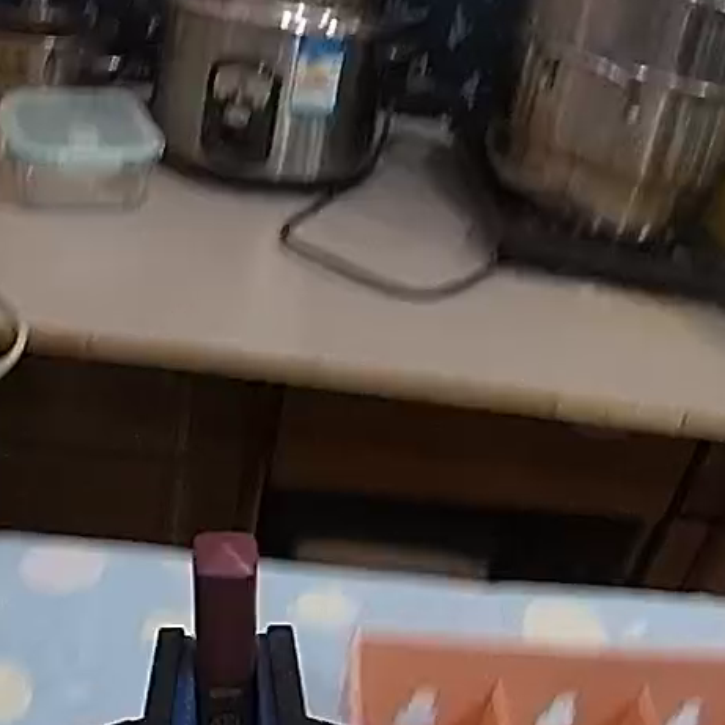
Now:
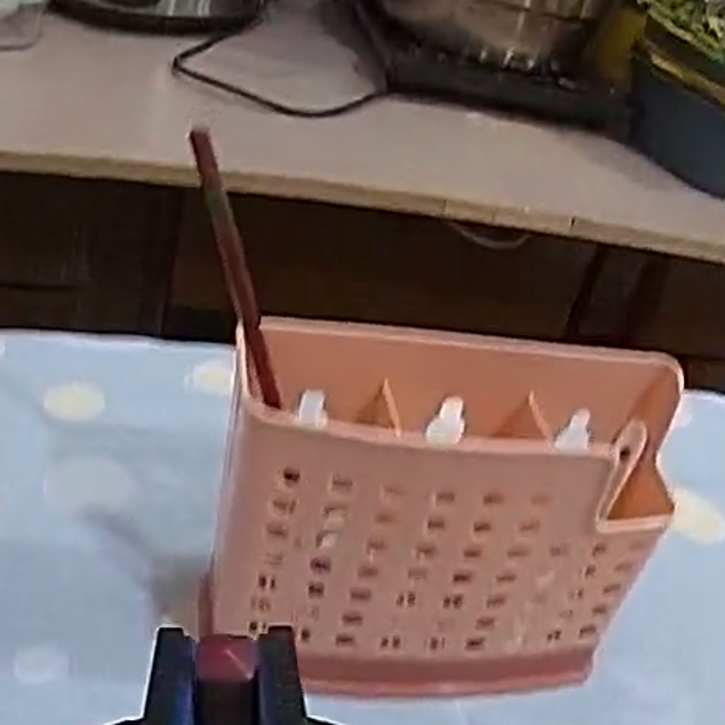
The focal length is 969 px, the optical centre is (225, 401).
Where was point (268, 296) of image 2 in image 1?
[370, 476]
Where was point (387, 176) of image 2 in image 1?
[499, 370]
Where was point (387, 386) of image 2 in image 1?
[498, 688]
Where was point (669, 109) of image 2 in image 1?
out of view
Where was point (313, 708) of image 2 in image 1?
out of view
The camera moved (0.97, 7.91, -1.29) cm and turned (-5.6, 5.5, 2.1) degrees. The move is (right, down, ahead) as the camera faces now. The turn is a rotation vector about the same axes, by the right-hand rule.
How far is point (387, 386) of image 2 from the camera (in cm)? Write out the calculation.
In image 1: (498, 688)
Lens distortion: too large to triangulate
Depth by eye: about 38.6 cm
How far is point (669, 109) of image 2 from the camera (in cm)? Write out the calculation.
In image 1: out of view, so can't triangulate
Depth by eye: about 86.9 cm
